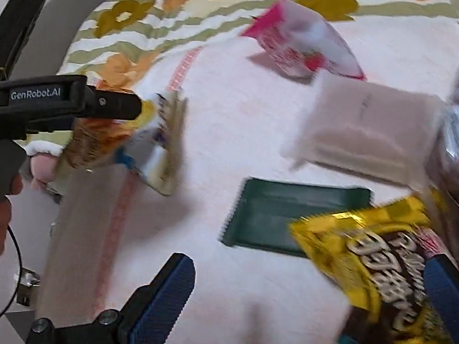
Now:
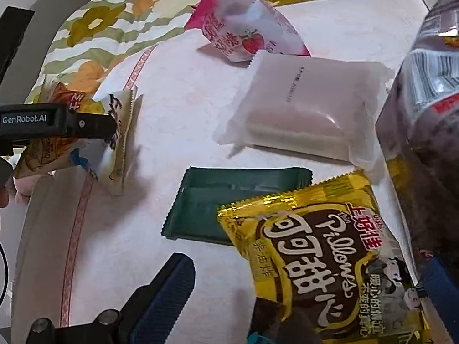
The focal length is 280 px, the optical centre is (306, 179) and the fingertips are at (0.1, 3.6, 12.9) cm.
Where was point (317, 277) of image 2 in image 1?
[398, 288]
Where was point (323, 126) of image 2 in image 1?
[388, 151]
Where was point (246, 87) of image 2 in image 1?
[310, 105]
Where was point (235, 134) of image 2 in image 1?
[300, 150]
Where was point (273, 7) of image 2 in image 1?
[332, 27]
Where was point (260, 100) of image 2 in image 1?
[329, 121]
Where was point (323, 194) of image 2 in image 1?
[386, 213]
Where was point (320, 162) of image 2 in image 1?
[379, 183]
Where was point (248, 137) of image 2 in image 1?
[312, 154]
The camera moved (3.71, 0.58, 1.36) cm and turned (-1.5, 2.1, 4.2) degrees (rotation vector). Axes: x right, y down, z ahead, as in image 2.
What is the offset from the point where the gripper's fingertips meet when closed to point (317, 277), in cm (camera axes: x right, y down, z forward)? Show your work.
In image 1: (398, 288)
Lens distortion: too large to triangulate
Depth by eye ~ 11.0 cm
Right of the camera ~ 0.5 cm
Down from the camera ~ 4.0 cm
Offset = (right, down, depth) - fingertips = (0.5, 4.0, 11.0) - (0.1, 3.6, 12.9) = (0.4, 0.4, -1.9) cm
If I closed now, would that point be between the fingertips? yes
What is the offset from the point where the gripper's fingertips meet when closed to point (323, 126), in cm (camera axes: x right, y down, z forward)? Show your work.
In image 1: (388, 151)
Lens distortion: small
Corrected for the turn = (388, 151) rotated by (1.5, -2.1, -4.2) degrees = (375, 138)
Parallax in x = 375 - 323 = 52 px
Pixels from centre = 375 - 306 = 69 px
Depth = (focal length * move right - pixels from centre * move ahead) / parallax = (280 * 3.71 - 69 * 1.36) / 52 = (1038.8 - 93.84) / 52 = 944.96 / 52 = 18.2 cm
Right of the camera = (x - centre x) * depth / focal length = (323 - 306) * 18.2 / 280 = 1.1 cm
Down from the camera = (y - centre y) * depth / focal length = (126 - 179) * 18.2 / 280 = -3.4 cm
Offset = (right, down, depth) - fingertips = (1.1, -3.4, 18.2) - (0.1, 3.6, 12.9) = (1.0, -7.0, 5.3) cm
If I closed now, would that point be between the fingertips? no
